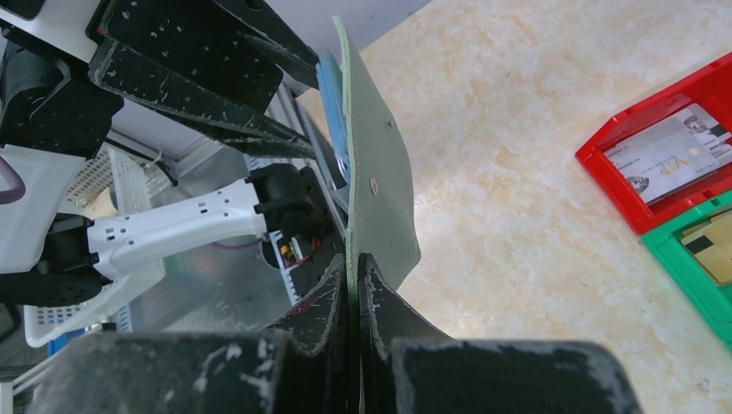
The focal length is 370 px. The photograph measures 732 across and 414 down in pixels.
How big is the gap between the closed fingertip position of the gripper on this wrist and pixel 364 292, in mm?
46

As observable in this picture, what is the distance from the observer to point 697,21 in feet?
1.55

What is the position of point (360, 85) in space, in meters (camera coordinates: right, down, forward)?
(-0.002, -0.051, 0.152)

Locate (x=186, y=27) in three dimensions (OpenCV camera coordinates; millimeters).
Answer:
(-89, -91, 183)

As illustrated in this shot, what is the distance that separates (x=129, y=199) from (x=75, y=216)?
0.980 feet

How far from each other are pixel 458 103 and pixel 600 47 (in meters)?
0.20

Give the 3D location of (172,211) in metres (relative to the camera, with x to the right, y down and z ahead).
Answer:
(-0.237, 0.003, 0.453)

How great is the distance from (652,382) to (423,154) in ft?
1.28

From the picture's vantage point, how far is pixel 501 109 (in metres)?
0.54

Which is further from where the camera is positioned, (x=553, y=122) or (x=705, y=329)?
(x=553, y=122)

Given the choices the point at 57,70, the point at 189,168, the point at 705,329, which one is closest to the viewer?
the point at 57,70

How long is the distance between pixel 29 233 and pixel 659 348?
2.112 ft

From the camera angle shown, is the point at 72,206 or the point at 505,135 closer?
the point at 505,135

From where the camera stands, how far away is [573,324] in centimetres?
43.6

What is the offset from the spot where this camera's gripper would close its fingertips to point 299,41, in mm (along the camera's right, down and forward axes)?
(-30, -107, 43)

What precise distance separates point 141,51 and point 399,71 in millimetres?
514

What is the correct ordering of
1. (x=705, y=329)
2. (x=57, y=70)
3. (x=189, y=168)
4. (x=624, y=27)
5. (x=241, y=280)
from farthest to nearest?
(x=189, y=168)
(x=241, y=280)
(x=624, y=27)
(x=705, y=329)
(x=57, y=70)

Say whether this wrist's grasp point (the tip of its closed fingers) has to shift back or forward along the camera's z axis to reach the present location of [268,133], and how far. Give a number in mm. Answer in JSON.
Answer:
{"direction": "forward", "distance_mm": 47}

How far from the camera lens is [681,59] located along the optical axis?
18.40 inches

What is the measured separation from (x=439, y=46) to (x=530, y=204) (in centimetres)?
30.7

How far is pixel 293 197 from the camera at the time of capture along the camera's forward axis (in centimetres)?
48.6

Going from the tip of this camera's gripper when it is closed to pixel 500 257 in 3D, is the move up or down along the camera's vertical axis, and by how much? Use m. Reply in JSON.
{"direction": "down", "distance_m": 0.042}

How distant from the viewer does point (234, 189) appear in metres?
0.48

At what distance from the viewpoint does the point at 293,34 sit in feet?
0.63

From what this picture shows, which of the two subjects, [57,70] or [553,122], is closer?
[57,70]

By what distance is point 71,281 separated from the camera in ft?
1.32

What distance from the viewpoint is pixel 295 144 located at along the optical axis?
0.20 metres
